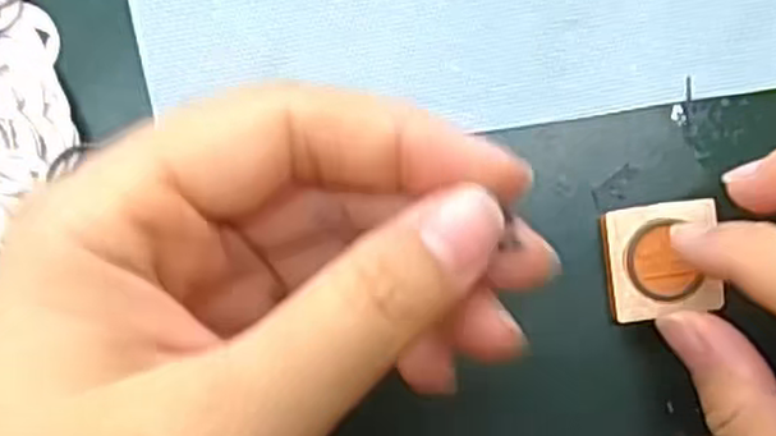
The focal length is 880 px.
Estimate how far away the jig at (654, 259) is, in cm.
22.9
